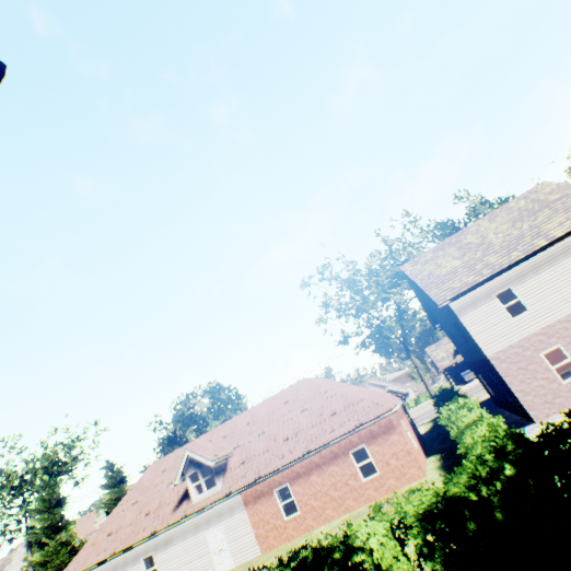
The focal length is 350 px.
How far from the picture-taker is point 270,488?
20.8 metres

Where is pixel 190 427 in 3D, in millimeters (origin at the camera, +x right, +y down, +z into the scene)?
(-9945, 14781, 37393)

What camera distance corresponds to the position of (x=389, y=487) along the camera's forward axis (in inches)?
736

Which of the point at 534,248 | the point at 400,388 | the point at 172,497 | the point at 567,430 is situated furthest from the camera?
the point at 400,388

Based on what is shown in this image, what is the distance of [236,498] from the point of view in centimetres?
2135

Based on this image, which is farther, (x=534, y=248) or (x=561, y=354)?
(x=561, y=354)

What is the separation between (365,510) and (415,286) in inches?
608

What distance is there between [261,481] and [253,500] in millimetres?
1148

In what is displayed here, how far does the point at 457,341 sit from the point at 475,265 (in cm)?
679

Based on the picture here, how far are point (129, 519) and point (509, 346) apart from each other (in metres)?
26.8

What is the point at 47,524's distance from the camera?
27.7m

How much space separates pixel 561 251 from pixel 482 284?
13.6 ft

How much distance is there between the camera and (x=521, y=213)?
72.7ft

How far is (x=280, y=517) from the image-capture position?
2024cm

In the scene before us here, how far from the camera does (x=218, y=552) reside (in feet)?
69.3

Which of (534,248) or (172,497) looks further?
(172,497)

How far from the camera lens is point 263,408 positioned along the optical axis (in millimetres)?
26561

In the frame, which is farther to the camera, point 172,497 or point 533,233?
point 172,497

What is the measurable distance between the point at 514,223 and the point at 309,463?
19033 mm

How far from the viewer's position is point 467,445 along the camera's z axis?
1020 cm

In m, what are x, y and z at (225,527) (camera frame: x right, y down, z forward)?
(-3.51, 14.17, 21.20)

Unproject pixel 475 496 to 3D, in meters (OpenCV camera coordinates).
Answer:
(3.54, 3.92, 6.74)

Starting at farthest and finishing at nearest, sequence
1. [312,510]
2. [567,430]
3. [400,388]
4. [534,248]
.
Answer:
1. [400,388]
2. [312,510]
3. [534,248]
4. [567,430]
